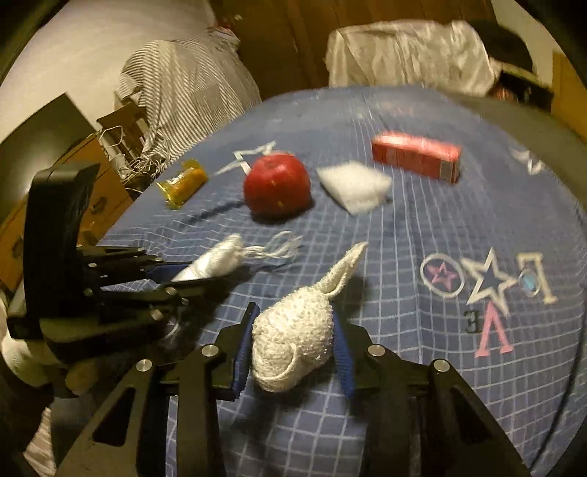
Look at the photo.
white soft packet position in the image: (x=354, y=185)
depth of the striped cloth: 100.7 cm
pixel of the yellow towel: yellow towel not found
lens-to-big blue bedspread located at (x=404, y=294) distance: 14.4 cm
depth at the rolled-up white knitted sock located at (x=294, y=338): 9.2 cm
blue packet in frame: no
